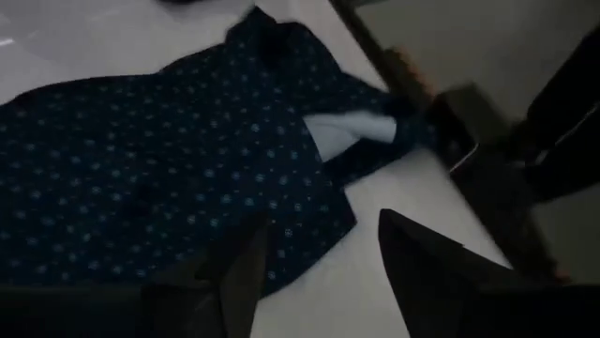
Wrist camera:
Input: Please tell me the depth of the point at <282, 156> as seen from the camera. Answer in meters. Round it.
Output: About 0.22 meters
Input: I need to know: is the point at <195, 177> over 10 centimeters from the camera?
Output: Yes
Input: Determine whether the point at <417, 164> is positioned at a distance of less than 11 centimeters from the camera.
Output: No
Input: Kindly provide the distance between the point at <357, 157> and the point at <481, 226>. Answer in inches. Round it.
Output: About 4 inches
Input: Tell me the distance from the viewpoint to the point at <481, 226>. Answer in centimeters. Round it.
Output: About 21 centimeters
